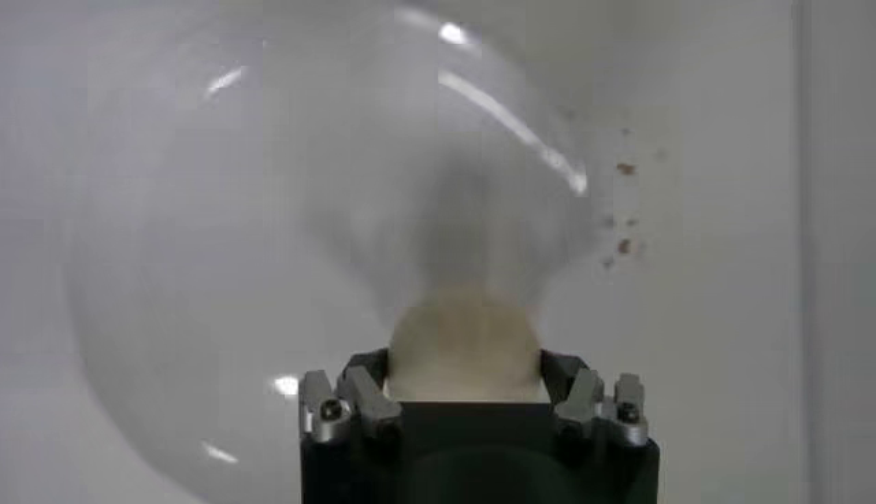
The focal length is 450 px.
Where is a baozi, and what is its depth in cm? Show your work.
Pixel: (463, 347)
Endpoints: (390, 345), (539, 345)
Size in the image = 539 - 390 = 149 px
Physical size: about 7.7 cm
Depth = focal length * physical size / size in the image = 450 * 7.7 / 149 = 23.3 cm
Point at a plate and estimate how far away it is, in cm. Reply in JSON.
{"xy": [178, 275], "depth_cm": 26.7}
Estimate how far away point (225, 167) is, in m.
0.275
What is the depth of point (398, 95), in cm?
29.4
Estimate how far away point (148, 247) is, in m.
0.262
